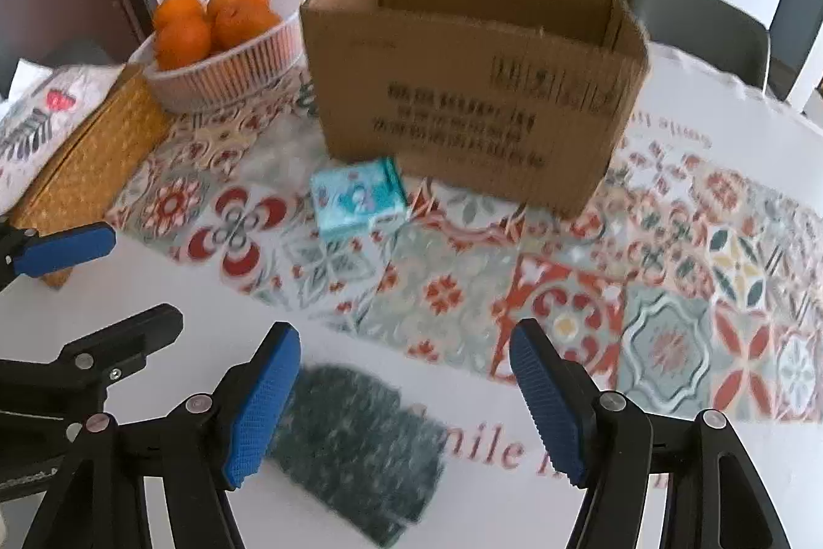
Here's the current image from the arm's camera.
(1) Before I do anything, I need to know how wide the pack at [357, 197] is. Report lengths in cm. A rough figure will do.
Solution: It's about 7 centimeters across.
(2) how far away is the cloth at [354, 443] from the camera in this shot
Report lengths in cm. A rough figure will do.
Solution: 18 centimeters from the camera.
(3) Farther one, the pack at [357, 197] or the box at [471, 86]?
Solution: The pack is farther.
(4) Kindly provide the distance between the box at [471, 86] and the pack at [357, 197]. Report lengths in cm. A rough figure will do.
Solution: approx 12 centimeters
